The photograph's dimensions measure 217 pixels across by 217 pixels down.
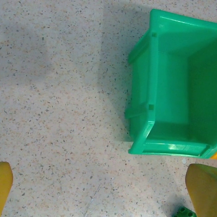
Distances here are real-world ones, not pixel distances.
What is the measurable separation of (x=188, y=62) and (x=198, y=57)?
0.023 m

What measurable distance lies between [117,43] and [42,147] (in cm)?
19.9

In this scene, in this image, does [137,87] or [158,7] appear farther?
[158,7]

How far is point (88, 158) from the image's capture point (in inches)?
9.85

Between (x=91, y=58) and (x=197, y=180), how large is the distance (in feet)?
0.752

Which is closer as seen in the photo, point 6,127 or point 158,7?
point 6,127

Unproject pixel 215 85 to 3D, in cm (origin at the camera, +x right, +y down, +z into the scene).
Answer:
(14.9, -3.2, 25.3)

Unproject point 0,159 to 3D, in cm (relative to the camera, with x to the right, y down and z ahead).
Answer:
(-14.2, 6.8, 22.1)

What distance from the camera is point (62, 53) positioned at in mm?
263

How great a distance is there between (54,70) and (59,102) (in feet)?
0.159

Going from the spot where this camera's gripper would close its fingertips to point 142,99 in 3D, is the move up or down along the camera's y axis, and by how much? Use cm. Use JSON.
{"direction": "up", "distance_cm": 4.6}

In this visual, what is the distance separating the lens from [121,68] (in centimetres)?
28.4

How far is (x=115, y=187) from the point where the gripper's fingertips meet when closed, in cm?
18.0

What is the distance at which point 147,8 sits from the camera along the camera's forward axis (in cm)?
31.5

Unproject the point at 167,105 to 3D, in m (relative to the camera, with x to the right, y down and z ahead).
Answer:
(0.094, -0.005, 0.292)

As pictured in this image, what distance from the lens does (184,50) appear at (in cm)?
29.3

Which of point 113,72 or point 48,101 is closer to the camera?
point 48,101

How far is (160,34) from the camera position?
0.255 m

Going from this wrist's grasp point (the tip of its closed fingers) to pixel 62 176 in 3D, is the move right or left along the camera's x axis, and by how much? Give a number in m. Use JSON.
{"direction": "left", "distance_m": 0.058}

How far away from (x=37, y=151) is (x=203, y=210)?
207 millimetres

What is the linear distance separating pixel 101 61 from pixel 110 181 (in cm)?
18.2

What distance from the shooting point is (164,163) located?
10.96 inches

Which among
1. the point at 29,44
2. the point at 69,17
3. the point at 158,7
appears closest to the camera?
the point at 29,44

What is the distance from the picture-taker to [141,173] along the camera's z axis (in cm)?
26.7

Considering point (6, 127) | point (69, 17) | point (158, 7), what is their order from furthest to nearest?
point (158, 7)
point (69, 17)
point (6, 127)

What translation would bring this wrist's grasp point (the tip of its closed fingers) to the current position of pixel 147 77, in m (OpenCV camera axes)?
(0.051, -0.070, 0.116)

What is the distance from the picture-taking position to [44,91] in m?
0.248
